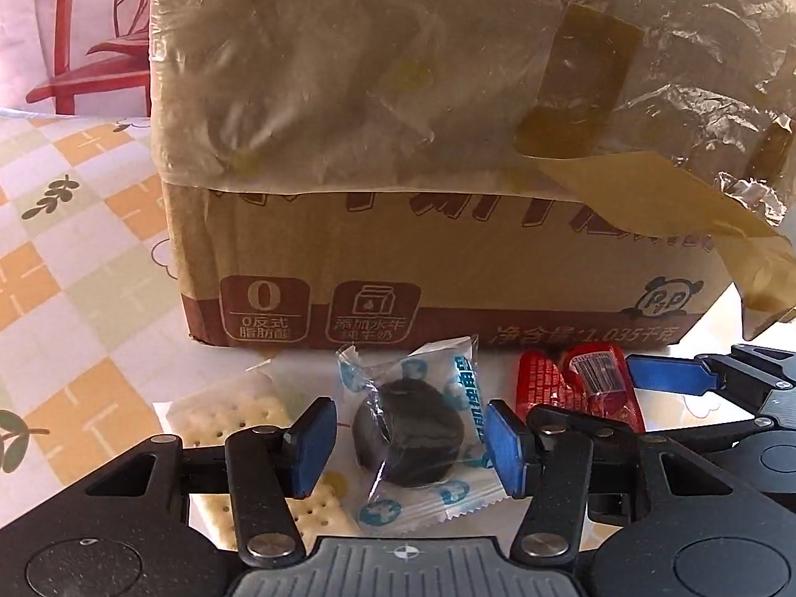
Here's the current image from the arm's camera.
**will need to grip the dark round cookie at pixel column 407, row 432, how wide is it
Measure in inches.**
1.7 inches wide.

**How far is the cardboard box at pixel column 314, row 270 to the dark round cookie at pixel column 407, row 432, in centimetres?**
About 7.1 centimetres.

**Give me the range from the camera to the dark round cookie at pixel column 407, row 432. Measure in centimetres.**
Around 17.4 centimetres.

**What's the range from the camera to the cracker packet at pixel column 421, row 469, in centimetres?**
The cracker packet at pixel column 421, row 469 sits about 17.0 centimetres away.

